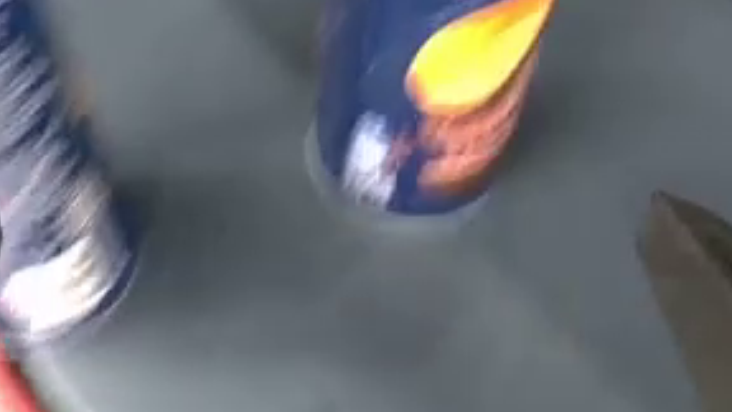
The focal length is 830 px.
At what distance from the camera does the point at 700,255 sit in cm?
11.2

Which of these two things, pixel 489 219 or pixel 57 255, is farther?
pixel 489 219

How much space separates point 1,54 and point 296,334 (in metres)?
0.123

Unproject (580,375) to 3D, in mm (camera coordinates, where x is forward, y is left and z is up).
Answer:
(240, -58, -47)

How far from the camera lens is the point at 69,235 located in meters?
0.194

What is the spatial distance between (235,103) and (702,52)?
0.536ft

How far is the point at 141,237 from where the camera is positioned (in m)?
0.252

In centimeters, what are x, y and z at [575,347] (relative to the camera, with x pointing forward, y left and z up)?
(24.4, -5.8, -4.0)

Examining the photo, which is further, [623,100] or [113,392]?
[623,100]

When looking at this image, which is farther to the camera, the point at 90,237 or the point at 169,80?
the point at 169,80

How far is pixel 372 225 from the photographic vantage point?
261 mm

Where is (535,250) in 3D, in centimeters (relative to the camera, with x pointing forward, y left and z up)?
(26.0, -5.0, -1.4)

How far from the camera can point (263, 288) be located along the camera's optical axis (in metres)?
0.246

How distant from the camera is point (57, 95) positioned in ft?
0.555

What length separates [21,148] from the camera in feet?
0.538

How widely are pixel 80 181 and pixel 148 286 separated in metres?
0.061

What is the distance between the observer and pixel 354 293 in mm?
247

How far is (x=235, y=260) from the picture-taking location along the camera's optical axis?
251 millimetres

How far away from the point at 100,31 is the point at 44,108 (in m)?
0.144

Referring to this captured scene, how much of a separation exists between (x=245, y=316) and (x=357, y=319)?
0.033 metres

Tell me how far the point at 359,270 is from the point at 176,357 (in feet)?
0.198
